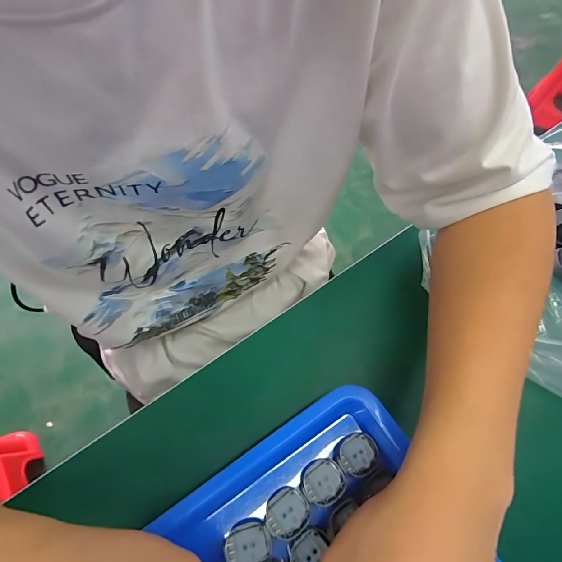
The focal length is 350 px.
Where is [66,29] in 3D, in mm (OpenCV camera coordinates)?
(-86, -101, 143)

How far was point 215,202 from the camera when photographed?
27.3 cm

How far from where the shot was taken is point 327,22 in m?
0.192

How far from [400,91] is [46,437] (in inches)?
42.80

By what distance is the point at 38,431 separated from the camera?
35.88 inches

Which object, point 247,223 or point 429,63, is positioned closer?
point 429,63

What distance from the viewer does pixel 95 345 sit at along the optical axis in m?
0.489

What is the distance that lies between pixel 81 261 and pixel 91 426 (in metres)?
0.843

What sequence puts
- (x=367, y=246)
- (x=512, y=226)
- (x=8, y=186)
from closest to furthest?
(x=8, y=186) → (x=512, y=226) → (x=367, y=246)

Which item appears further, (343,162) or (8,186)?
(343,162)

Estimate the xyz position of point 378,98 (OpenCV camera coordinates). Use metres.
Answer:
(0.061, -0.115, 0.222)

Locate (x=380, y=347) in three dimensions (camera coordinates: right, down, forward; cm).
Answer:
(9.2, 6.1, 32.9)

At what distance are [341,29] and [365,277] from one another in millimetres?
210

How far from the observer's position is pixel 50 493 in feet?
0.793

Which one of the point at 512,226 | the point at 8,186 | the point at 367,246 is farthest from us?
the point at 367,246

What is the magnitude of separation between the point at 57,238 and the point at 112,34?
5.02 inches

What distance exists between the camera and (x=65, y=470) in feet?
0.832

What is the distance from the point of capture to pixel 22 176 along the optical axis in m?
0.200

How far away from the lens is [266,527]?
0.731 ft

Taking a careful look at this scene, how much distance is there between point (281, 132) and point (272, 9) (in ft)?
0.253

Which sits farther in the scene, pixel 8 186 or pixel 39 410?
pixel 39 410

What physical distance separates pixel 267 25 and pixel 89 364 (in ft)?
3.263

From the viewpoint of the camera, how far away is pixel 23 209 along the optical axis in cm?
20.4
